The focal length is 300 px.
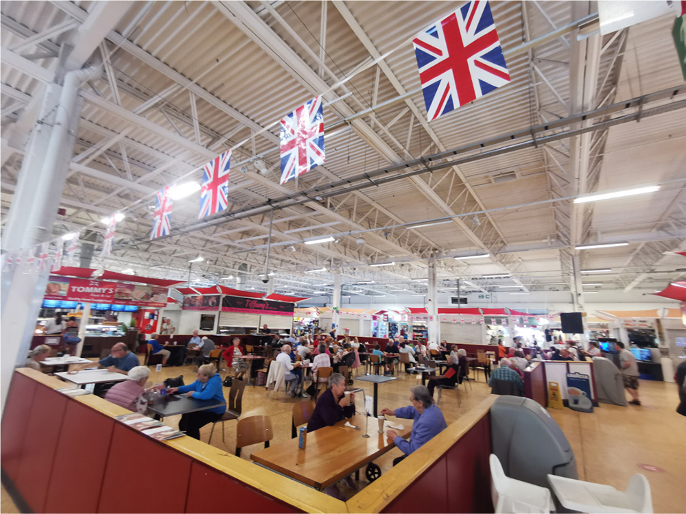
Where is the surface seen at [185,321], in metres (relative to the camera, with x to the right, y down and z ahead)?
(-7.07, 2.91, 13.61)

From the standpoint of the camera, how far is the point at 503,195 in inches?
345

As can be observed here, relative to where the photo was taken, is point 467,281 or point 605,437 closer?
point 605,437

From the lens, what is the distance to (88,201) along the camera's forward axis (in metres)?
10.5

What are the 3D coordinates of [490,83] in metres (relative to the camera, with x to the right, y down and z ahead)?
(1.19, -1.40, 2.44)

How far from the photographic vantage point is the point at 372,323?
19.9 meters

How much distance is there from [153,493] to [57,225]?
15947 mm

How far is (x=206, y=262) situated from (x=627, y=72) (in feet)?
66.7

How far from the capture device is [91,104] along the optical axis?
5559mm

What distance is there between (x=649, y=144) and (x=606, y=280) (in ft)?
61.0

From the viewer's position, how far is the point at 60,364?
577 cm

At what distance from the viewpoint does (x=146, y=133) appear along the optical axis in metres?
6.64

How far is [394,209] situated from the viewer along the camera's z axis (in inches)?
403

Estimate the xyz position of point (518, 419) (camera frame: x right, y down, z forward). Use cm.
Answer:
(161, 149, 277)

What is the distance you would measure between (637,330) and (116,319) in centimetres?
2673

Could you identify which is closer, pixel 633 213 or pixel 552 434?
pixel 552 434

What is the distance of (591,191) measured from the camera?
8.06 meters

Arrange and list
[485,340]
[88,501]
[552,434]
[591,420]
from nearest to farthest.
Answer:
1. [88,501]
2. [552,434]
3. [591,420]
4. [485,340]

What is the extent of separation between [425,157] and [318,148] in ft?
7.77

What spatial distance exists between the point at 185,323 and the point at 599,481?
1421cm

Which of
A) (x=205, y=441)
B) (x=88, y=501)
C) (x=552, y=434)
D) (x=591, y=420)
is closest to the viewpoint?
(x=88, y=501)

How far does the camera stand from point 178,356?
10.8 meters
